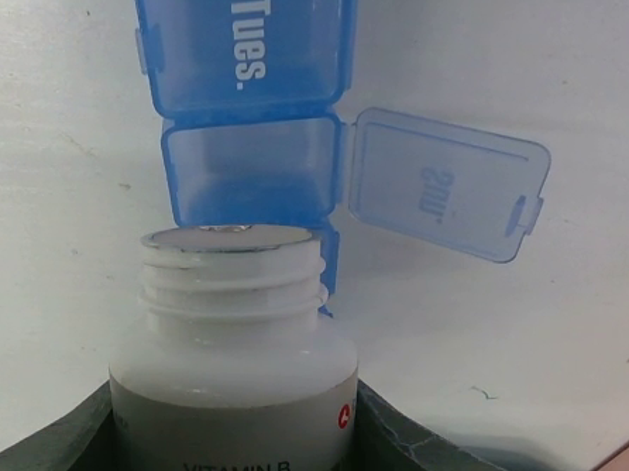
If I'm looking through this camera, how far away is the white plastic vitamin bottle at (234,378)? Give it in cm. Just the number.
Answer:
9.3
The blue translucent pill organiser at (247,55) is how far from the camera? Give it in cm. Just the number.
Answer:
10.1
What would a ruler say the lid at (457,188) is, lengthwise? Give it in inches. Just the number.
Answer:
1.5
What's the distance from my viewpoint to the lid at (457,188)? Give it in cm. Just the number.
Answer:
11.0
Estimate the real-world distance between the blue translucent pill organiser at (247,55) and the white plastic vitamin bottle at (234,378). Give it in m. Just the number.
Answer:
0.059
